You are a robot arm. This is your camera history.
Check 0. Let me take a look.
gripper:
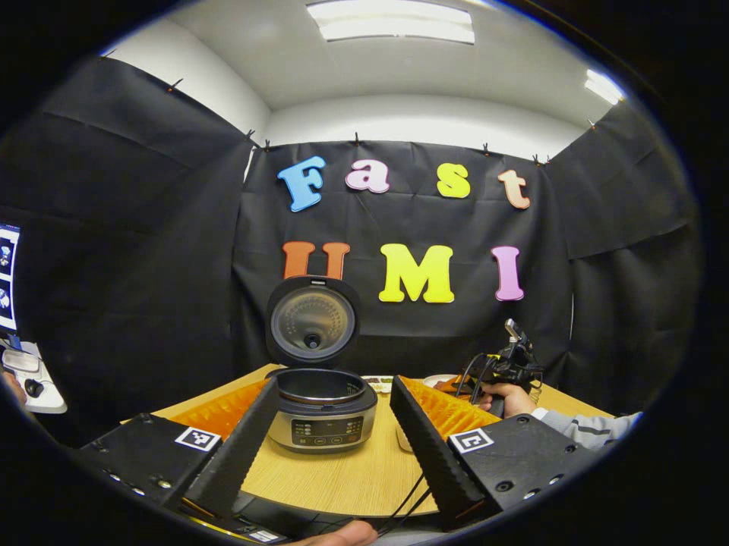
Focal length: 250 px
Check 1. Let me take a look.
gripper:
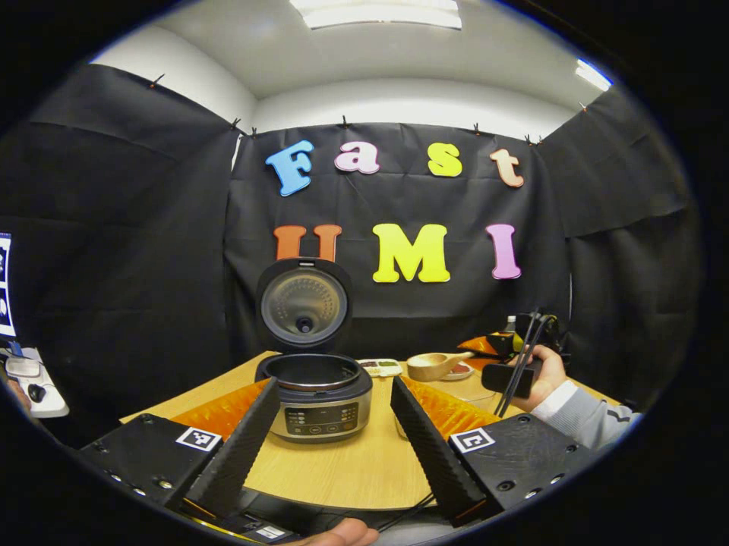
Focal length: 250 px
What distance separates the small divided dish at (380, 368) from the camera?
0.759 meters, roughly.
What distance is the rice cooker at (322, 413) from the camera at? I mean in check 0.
0.307 meters from the camera.
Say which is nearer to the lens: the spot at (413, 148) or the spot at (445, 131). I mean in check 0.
Closer: the spot at (413, 148)
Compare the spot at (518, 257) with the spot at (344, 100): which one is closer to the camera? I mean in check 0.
I'd say the spot at (518, 257).
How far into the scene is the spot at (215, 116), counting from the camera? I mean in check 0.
Depth: 0.779 meters.
